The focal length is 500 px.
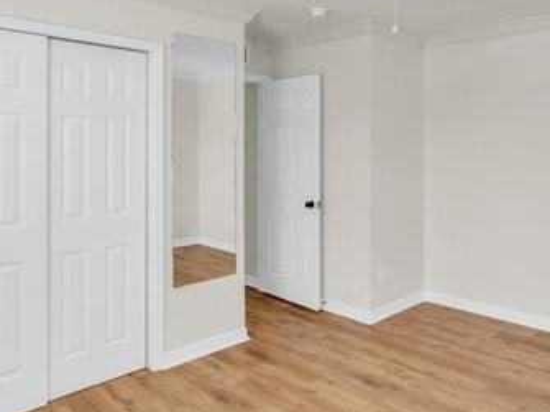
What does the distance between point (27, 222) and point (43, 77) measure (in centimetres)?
82

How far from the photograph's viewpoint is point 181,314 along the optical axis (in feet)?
12.0

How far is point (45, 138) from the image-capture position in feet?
9.69

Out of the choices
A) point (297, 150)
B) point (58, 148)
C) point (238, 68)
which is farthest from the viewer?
point (297, 150)

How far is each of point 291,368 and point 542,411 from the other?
155 centimetres

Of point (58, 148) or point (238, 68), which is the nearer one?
point (58, 148)

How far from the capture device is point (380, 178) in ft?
14.1

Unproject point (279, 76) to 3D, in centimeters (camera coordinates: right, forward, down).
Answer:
(6, 484, -129)

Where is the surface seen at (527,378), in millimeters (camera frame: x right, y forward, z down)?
(1652, 3279, 1109)

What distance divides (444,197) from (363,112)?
3.93ft

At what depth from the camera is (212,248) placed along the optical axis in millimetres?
3799

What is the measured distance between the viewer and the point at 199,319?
3752mm

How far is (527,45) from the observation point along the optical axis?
3906 mm

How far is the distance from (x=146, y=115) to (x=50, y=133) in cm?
62

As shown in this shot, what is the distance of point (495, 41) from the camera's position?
4.11 metres

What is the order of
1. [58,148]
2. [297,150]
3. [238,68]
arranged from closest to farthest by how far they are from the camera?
[58,148], [238,68], [297,150]

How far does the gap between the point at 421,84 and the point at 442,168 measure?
0.83 metres

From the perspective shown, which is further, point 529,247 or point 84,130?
point 529,247

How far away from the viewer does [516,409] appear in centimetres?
291

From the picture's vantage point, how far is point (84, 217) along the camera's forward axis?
10.5 feet

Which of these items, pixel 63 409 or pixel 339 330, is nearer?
pixel 63 409

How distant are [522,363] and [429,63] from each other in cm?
270

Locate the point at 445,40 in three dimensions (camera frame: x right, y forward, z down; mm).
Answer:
(1587, 4392, -1541)
